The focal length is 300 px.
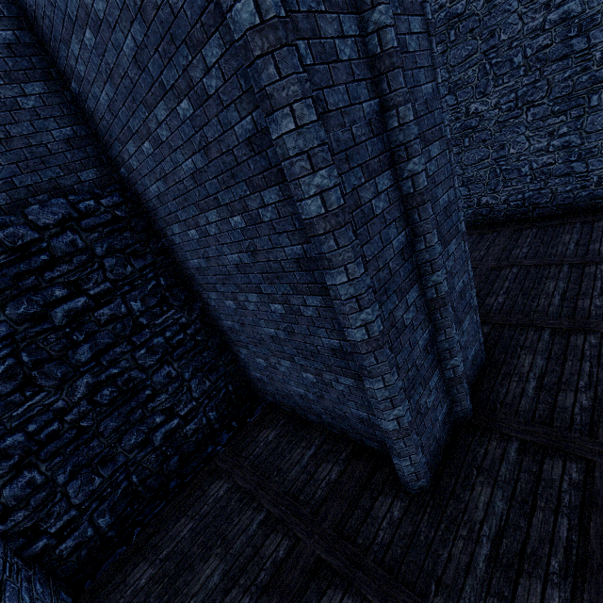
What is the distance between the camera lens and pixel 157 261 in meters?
6.54

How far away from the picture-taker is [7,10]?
5012 millimetres

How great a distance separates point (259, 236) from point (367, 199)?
167 cm

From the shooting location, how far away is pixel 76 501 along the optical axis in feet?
17.2

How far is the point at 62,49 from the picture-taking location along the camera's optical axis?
4965mm

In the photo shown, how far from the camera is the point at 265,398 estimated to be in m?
7.75

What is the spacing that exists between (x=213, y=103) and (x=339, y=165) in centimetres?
178

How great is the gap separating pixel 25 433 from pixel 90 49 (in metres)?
6.04

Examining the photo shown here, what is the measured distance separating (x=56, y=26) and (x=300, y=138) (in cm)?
525

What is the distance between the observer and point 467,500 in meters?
4.25

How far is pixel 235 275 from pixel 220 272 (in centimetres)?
44

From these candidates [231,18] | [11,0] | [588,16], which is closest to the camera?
[231,18]

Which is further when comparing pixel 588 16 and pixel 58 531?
pixel 588 16

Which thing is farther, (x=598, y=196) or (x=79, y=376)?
(x=598, y=196)

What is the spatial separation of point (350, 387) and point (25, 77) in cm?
763

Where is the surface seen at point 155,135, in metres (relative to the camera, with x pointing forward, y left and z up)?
(4.55, 2.20, 2.51)

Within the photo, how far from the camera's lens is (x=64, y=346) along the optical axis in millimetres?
5359

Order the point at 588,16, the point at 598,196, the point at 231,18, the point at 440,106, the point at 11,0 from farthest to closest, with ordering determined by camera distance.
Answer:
the point at 598,196 → the point at 588,16 → the point at 11,0 → the point at 440,106 → the point at 231,18

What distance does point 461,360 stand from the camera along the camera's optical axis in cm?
483

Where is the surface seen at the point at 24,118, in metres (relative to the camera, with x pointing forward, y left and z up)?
(5.20, 4.79, 3.16)

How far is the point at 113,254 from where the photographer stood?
5.94 meters

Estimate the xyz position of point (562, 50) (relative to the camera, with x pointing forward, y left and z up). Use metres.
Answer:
(8.90, -7.69, 7.41)

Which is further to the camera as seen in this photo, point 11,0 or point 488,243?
point 488,243
